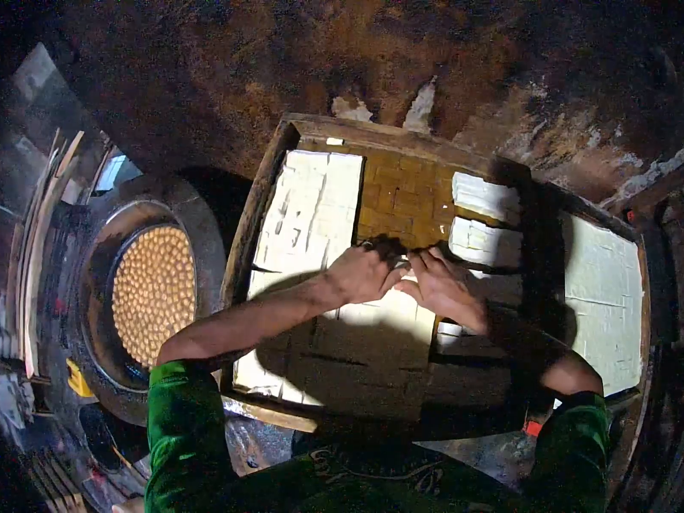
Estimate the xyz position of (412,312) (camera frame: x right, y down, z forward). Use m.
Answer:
(0.123, 0.098, 0.443)

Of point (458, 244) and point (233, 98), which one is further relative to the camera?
point (233, 98)

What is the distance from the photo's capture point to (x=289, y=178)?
51.3cm

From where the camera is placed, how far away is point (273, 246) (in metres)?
0.478

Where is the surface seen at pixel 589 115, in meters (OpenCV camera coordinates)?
(0.868, -0.525, 0.514)

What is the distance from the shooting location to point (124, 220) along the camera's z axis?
1.122 m

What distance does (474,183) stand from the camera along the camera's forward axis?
0.496m

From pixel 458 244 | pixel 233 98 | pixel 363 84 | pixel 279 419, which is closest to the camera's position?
pixel 279 419

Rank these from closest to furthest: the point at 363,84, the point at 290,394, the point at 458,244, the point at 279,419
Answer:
the point at 279,419 < the point at 290,394 < the point at 458,244 < the point at 363,84

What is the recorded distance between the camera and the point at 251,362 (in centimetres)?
42.0

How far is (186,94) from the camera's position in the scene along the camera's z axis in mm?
848

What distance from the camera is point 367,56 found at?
617 mm

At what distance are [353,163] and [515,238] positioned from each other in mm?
383

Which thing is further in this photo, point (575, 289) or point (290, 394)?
point (575, 289)

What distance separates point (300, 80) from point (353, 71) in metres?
0.180

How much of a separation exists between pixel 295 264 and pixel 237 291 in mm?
116

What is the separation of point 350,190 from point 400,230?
0.126 metres

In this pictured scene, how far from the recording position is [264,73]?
701 mm

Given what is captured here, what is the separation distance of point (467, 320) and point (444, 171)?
14.18 inches

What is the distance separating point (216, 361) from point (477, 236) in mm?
482

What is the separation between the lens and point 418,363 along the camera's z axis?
419mm

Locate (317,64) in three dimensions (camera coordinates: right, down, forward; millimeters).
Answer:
(-92, -601, 663)

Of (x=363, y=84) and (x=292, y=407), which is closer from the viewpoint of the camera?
(x=292, y=407)
